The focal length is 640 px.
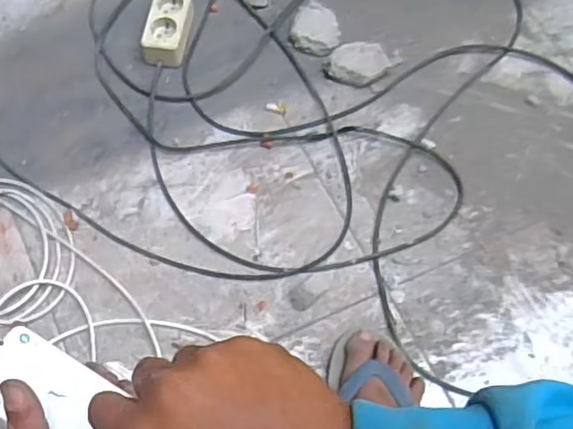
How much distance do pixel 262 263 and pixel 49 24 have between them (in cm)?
50.2

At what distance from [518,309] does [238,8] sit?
58.6cm

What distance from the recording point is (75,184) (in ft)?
2.828

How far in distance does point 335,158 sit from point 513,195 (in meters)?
0.238

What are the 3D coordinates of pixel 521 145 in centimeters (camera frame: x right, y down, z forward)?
(31.0, -8.5, 93.5)

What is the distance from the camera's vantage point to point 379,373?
0.741 metres

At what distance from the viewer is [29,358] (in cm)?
35.8

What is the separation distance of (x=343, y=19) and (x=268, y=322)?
1.536 ft

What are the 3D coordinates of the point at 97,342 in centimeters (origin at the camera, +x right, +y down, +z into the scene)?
(-23.8, 16.2, 76.4)

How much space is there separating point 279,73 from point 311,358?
0.417m

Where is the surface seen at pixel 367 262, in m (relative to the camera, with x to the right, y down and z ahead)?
(0.100, 0.068, 0.846)

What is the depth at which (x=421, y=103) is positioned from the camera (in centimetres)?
95.9

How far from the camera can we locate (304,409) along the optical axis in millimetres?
248

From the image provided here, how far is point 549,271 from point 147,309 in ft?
1.669

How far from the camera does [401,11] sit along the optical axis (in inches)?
40.09

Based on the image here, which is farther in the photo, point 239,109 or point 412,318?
point 239,109

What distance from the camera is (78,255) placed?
0.814 metres

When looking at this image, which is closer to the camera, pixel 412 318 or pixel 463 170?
pixel 412 318

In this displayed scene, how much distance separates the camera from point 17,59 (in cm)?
94.3

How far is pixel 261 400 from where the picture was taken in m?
0.248
